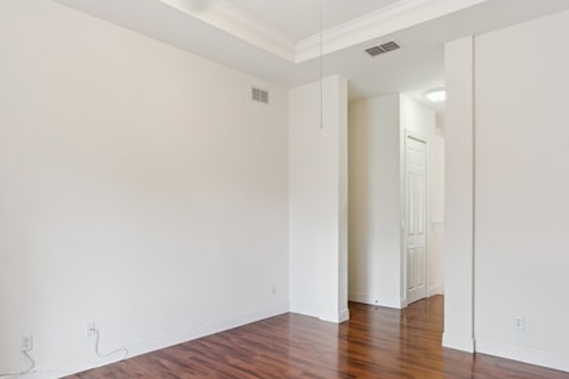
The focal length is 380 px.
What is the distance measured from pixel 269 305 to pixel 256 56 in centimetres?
295

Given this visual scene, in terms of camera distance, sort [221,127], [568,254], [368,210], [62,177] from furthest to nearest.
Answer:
[368,210] → [221,127] → [568,254] → [62,177]

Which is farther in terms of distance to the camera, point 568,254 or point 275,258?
point 275,258

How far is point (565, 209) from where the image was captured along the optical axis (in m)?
3.47

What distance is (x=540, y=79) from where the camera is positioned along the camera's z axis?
3.64 m

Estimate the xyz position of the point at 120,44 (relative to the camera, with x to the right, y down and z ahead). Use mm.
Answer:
(-1465, -1283, 3316)

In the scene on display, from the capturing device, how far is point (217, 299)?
4.11 meters

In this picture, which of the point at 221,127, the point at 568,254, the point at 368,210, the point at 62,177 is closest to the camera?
the point at 62,177

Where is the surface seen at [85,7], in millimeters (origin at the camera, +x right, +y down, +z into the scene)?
(-1609, -1457, 2982)

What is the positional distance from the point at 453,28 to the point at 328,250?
2.58m

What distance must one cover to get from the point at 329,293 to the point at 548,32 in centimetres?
324

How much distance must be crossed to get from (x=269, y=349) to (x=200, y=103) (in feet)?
8.58

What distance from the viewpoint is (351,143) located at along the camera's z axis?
607cm

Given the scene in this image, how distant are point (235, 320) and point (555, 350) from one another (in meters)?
2.94

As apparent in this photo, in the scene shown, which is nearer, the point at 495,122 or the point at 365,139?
the point at 495,122

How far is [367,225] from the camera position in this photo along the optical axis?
5.80 meters

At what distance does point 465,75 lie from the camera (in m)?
3.93

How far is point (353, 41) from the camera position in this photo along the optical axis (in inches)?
157

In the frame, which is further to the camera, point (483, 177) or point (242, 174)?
point (242, 174)

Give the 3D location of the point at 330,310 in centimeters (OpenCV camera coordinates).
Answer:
(54, 149, 466)

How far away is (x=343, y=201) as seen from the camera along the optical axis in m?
4.81

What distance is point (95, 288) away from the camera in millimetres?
2987

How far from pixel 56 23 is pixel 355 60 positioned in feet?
9.68
